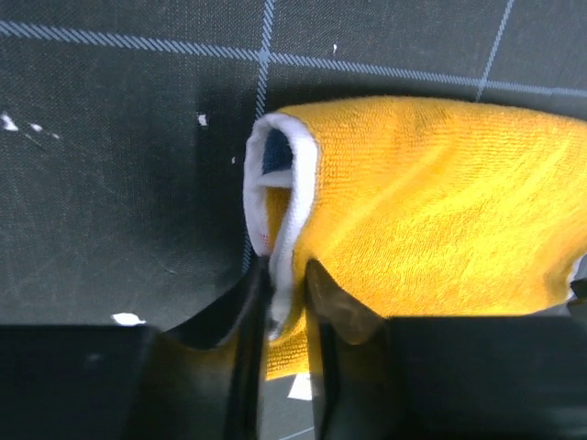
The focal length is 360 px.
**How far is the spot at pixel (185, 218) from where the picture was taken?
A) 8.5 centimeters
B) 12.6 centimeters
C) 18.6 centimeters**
B) 12.6 centimeters

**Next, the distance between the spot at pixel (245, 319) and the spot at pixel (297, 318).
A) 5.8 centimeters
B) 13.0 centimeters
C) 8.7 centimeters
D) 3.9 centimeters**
A) 5.8 centimeters

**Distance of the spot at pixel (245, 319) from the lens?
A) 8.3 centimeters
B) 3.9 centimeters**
A) 8.3 centimeters

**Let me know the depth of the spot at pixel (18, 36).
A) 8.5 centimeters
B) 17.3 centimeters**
A) 8.5 centimeters

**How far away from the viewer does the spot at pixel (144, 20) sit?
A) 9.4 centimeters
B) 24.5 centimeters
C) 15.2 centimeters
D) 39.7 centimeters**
A) 9.4 centimeters

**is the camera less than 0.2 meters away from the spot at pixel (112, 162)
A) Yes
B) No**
A) Yes

